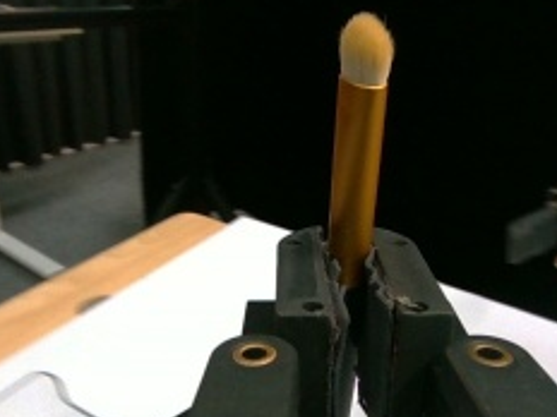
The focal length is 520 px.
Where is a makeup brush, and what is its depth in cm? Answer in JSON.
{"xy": [366, 39], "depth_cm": 7.5}
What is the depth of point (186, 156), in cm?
157.7
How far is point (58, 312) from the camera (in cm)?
54.0
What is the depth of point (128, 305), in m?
0.535
